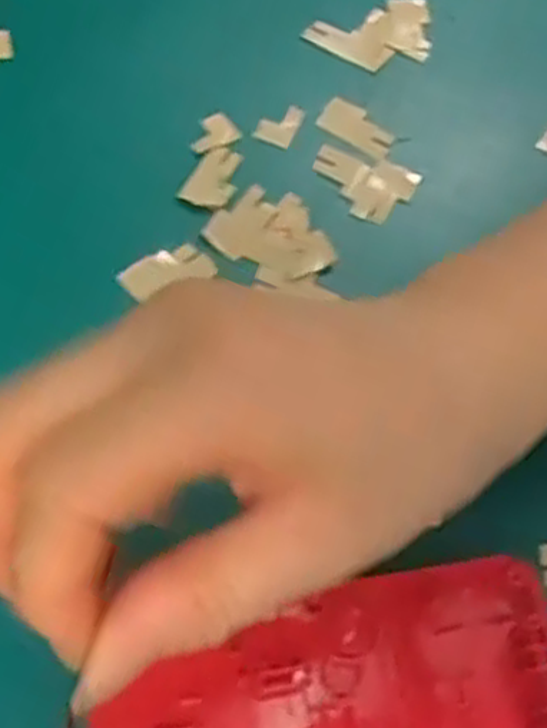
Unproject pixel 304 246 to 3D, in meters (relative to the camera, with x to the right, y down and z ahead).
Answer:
(0.010, -0.038, 0.324)

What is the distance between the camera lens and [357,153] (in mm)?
348

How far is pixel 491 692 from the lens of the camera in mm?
266

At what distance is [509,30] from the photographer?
38.5cm

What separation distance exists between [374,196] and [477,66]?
7.9 centimetres

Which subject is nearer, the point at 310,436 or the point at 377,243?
the point at 310,436

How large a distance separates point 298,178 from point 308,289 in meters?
0.04

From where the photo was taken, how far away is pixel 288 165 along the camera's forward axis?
13.45 inches

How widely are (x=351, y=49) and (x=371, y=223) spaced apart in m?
0.08

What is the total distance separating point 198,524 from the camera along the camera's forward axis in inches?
7.74

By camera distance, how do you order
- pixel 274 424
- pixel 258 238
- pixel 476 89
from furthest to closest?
pixel 476 89 → pixel 258 238 → pixel 274 424

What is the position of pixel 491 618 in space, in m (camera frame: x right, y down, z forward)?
(0.058, 0.068, 0.271)

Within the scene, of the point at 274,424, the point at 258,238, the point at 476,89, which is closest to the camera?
the point at 274,424

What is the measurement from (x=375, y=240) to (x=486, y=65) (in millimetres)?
99

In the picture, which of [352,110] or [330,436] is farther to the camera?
[352,110]

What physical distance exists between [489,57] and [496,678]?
0.751 feet

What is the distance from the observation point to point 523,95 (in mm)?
373

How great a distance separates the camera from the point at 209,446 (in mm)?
181

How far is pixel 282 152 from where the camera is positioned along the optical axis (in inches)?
13.52

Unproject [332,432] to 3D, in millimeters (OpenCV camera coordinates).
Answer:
(11, 13, 187)

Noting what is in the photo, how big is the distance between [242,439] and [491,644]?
0.12 m

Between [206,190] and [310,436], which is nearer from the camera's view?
[310,436]

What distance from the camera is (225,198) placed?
0.33 metres
